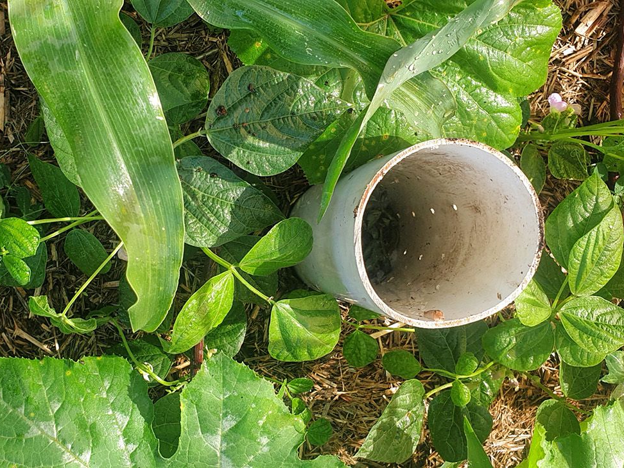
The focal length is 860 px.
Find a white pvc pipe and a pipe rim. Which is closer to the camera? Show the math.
White pvc pipe: at (434, 234), depth ≈ 59.3 cm
Pipe rim: at (375, 184), depth ≈ 50.6 cm
Compare the depths: 50.6 < 59.3
Closer to the camera: pipe rim
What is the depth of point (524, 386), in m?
0.690
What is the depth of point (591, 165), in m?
0.672
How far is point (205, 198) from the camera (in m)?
0.549
